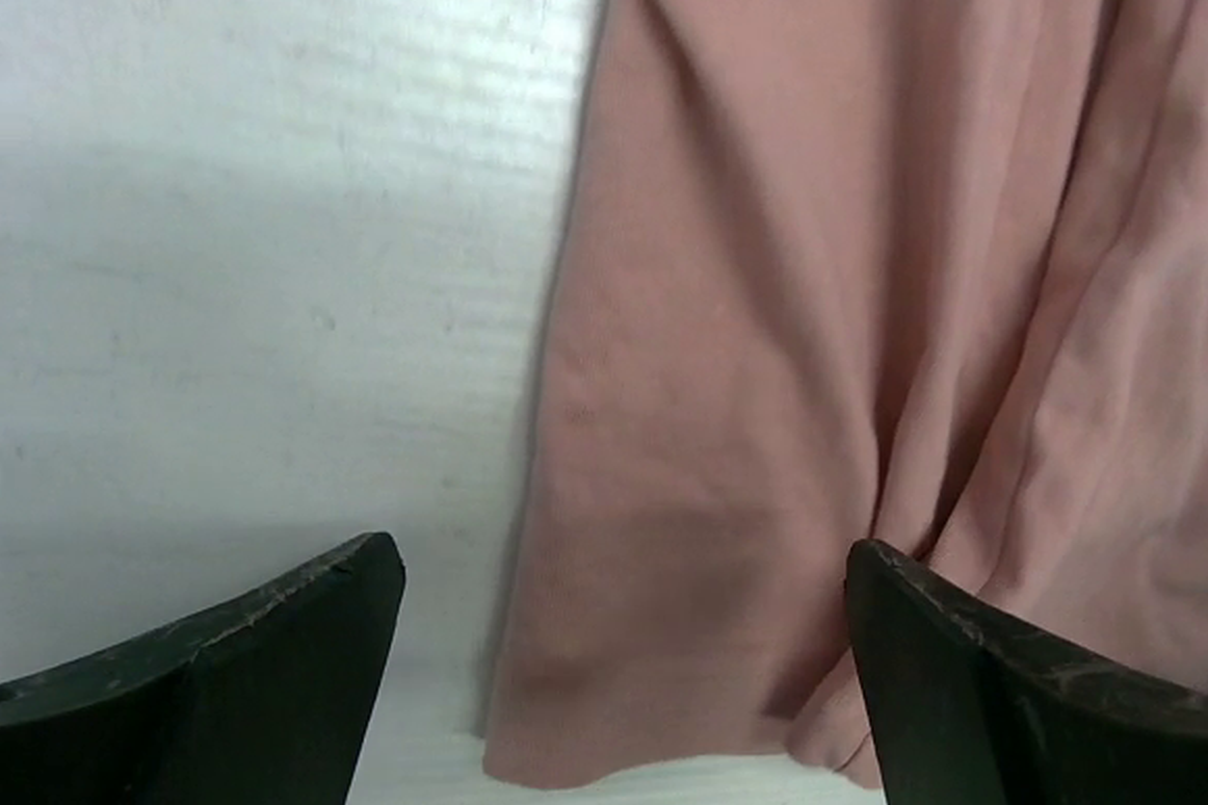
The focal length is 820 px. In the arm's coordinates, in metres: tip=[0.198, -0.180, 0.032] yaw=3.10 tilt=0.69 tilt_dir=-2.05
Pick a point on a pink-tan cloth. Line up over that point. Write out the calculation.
Pink-tan cloth: pixel (947, 256)
Where the gripper would land: (596, 528)
Gap right in the image ≈ 0.070 m
Gap up in the image ≈ 0.052 m
Image right, in the arm's axes = (cos(yaw), sin(yaw)) = (cos(3.10), sin(3.10)) = (-0.999, 0.042)
Image up, in the arm's axes = (-sin(yaw), cos(yaw)) = (-0.042, -0.999)
Move = gap right · image right + gap up · image up = 0.070 · (-0.999, 0.042) + 0.052 · (-0.042, -0.999) = (-0.072, -0.049) m
Goal = tip + move = (0.198, -0.180) + (-0.072, -0.049) = (0.126, -0.229) m
Distance to move = √((-0.072)² + (-0.049)²) = 0.087 m
Lined up already (within 0.02 m)? 0.087 ≥ 0.02, so no
